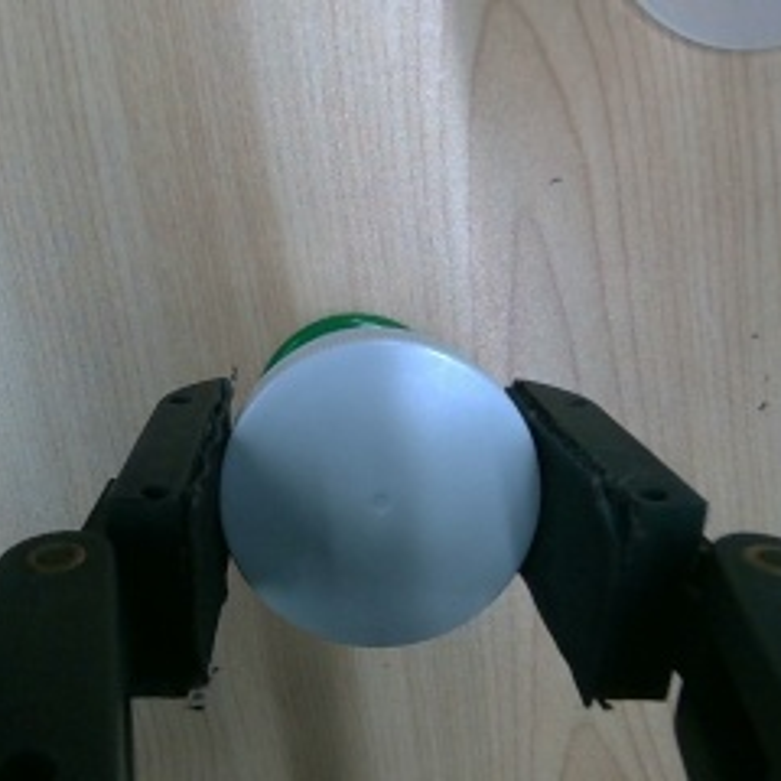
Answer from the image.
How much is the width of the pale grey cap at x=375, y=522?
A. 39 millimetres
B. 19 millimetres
A. 39 millimetres
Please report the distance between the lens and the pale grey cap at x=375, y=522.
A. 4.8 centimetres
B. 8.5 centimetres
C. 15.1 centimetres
B. 8.5 centimetres
